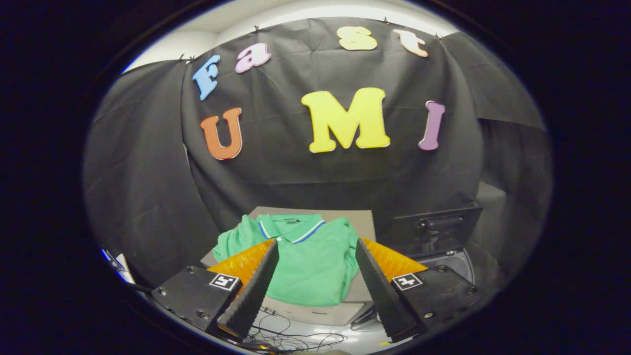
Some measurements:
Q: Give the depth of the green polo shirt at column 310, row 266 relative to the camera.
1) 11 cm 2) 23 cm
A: 2
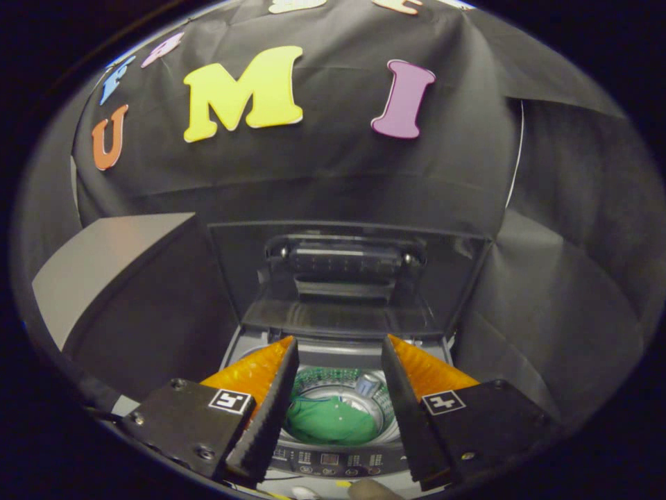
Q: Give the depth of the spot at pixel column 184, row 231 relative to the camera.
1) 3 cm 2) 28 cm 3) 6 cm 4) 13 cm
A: 2
